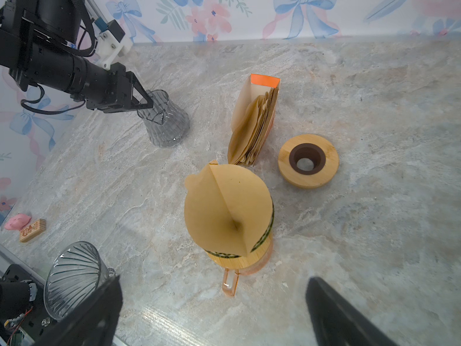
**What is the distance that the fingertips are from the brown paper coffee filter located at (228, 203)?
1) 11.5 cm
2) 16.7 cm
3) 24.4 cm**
2) 16.7 cm

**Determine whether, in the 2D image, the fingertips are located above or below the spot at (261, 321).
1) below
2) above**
2) above

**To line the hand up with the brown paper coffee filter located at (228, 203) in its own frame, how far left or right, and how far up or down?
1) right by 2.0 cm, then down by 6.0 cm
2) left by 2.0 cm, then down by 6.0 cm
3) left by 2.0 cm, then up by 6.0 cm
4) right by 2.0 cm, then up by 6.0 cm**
1) right by 2.0 cm, then down by 6.0 cm

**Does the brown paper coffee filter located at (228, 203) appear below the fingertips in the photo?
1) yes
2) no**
2) no

